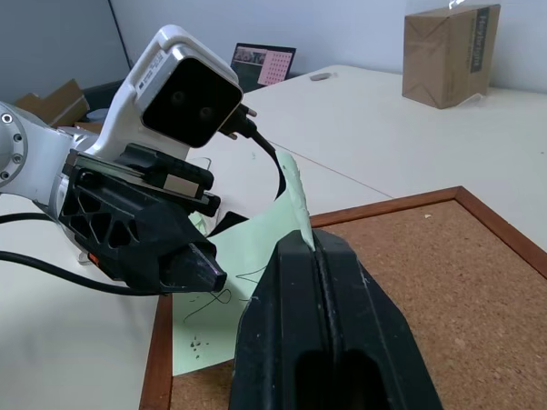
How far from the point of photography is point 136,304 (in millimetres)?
284

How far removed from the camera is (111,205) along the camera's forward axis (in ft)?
0.487

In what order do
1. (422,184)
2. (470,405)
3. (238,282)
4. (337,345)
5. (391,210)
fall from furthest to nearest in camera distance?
(422,184)
(391,210)
(470,405)
(238,282)
(337,345)

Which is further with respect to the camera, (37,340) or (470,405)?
(37,340)

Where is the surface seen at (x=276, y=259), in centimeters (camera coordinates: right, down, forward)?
(0.1, 1.2, 7.6)

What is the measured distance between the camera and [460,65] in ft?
1.732

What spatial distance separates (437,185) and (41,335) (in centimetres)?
38.5

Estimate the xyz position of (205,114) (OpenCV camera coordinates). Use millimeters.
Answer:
(-34, -46, 181)

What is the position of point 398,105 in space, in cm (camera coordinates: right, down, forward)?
(20.7, -16.4, 59.4)

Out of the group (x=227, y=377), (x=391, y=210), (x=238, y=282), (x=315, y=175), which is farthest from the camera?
(x=315, y=175)

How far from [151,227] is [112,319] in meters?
0.180

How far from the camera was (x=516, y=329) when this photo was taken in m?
0.214

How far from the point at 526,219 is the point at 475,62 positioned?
33.2 centimetres

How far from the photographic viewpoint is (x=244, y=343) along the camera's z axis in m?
0.060

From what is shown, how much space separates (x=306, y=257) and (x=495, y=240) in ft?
0.881

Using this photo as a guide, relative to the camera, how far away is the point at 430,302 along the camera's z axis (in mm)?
241

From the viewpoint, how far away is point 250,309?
0.065 metres

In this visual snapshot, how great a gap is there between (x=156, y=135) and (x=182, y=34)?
0.049 metres

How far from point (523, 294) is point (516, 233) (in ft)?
0.220

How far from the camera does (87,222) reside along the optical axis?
6.24 inches

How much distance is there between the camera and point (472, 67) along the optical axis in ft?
1.769

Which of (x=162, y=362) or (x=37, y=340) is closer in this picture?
(x=162, y=362)

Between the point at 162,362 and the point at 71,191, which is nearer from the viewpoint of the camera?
the point at 71,191
